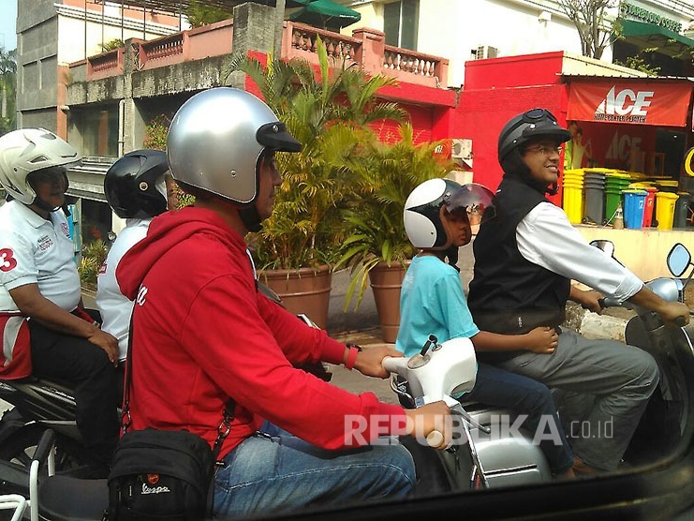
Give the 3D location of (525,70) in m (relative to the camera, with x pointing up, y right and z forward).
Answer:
(2.17, 2.05, 7.68)

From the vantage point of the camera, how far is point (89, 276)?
20.6ft

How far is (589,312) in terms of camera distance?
8.27 ft

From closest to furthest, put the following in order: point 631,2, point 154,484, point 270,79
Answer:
1. point 154,484
2. point 270,79
3. point 631,2

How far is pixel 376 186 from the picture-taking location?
5.66 metres

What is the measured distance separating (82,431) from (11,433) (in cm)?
27

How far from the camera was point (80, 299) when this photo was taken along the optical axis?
111 inches

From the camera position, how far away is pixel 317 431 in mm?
1487

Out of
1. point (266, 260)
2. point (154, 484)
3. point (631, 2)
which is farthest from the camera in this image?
point (631, 2)

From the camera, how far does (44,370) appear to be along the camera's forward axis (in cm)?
246

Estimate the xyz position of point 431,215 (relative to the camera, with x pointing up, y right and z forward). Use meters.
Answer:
(0.15, 0.28, 2.19)

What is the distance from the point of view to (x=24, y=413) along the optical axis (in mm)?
2453

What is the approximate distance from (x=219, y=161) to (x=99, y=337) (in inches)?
51.2

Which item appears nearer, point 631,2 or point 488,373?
point 488,373

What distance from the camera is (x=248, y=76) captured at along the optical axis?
6531 millimetres

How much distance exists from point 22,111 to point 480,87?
6614 mm

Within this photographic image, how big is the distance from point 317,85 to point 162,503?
227 inches

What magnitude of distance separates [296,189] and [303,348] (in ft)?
11.8

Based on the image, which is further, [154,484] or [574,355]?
[574,355]

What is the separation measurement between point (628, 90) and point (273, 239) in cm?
281

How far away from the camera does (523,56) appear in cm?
813

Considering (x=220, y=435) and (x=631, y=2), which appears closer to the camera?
(x=220, y=435)

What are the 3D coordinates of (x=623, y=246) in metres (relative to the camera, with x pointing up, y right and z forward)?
(0.05, 0.95, 2.30)
